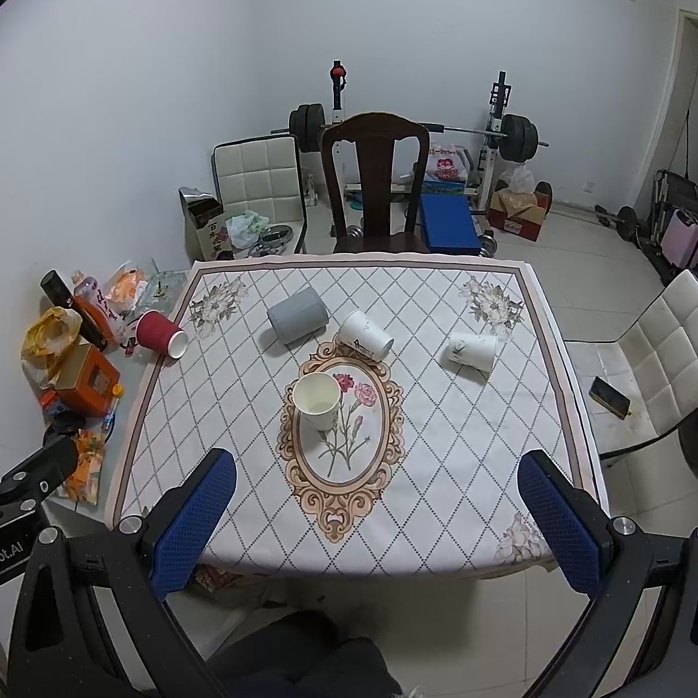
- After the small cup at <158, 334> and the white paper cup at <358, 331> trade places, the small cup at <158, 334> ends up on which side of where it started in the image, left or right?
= right
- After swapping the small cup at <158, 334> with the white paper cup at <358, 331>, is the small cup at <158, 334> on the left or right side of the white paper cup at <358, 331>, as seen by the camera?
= right
